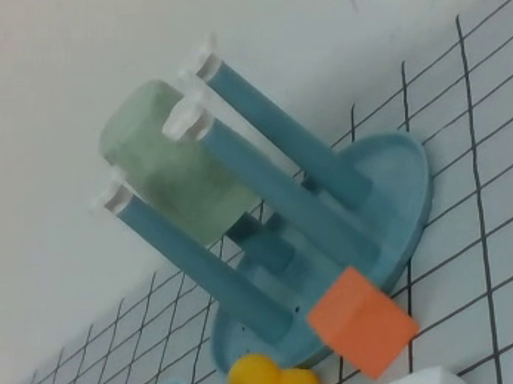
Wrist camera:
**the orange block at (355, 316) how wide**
4.2 centimeters

